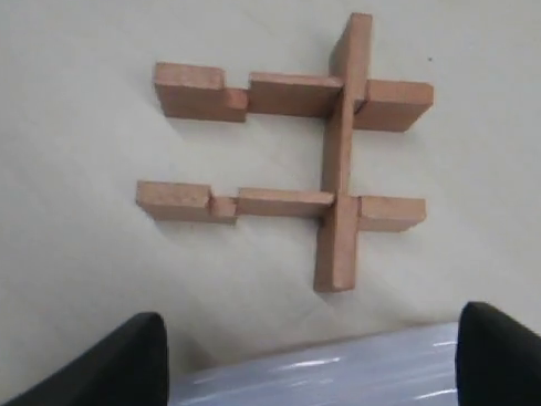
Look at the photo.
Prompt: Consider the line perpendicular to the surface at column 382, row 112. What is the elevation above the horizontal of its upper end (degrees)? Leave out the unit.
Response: 1

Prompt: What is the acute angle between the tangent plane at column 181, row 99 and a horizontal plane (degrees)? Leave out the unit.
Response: 88

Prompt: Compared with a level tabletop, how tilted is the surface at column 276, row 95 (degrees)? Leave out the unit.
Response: 88

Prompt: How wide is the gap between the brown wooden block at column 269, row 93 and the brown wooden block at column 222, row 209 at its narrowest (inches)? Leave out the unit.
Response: 1.2

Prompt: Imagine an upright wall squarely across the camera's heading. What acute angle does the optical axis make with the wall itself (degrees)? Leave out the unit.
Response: 13

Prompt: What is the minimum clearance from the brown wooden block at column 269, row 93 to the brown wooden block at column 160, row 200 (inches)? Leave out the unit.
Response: 1.2

